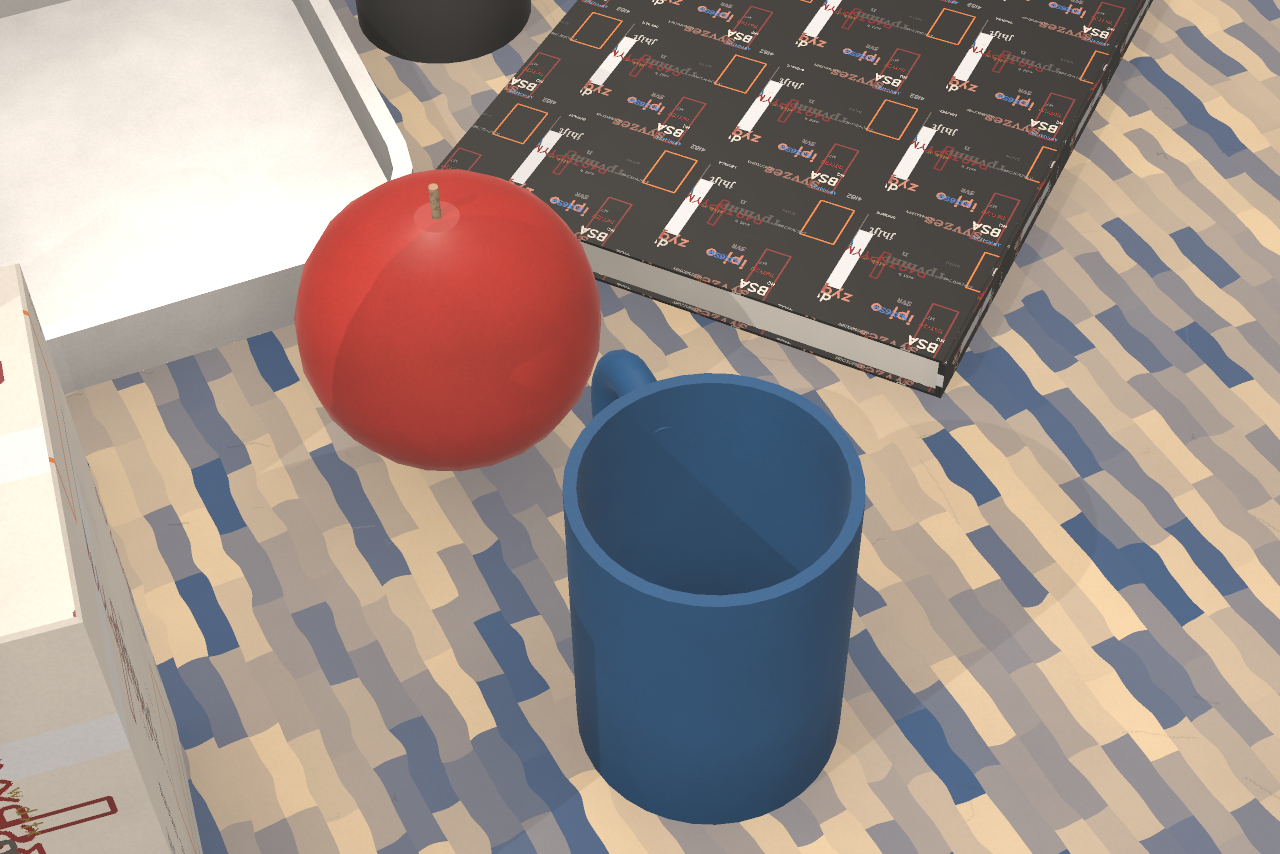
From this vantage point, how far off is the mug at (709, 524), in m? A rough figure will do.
Maybe 0.49 m.
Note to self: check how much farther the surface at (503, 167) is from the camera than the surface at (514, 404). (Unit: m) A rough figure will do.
Just about 0.10 m.
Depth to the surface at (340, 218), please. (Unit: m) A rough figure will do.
Its depth is about 0.52 m.
